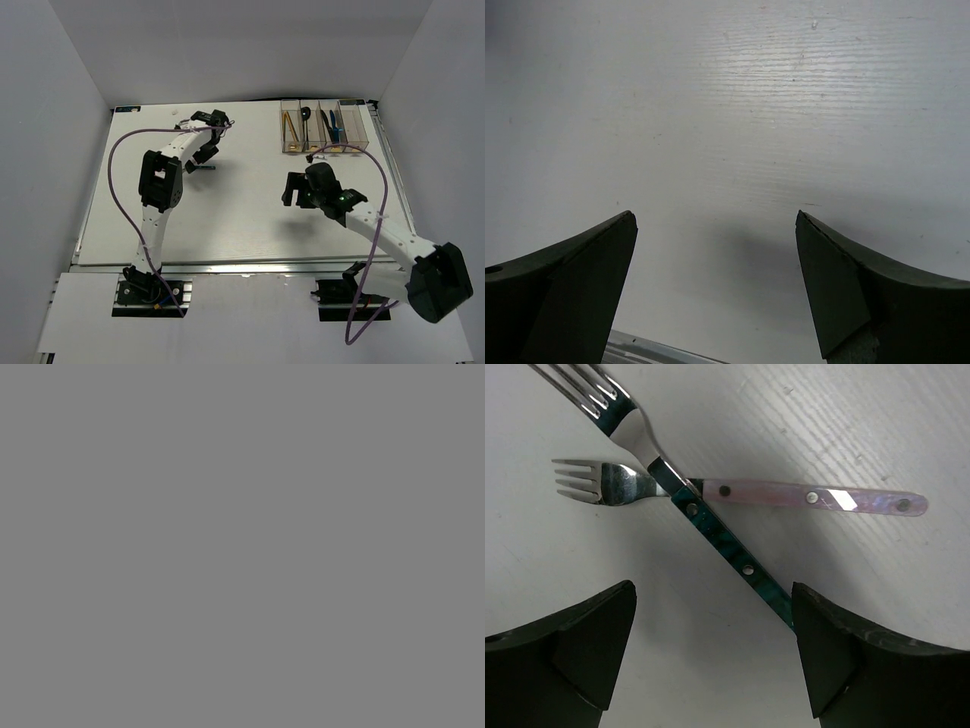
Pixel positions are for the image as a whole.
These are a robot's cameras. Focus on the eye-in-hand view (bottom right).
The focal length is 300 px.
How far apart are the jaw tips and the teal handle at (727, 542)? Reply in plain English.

3.0 cm away.

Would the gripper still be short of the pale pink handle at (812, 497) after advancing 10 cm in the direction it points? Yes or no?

No.

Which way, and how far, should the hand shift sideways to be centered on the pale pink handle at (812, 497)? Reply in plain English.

Best guess: 5.4 cm to the right.

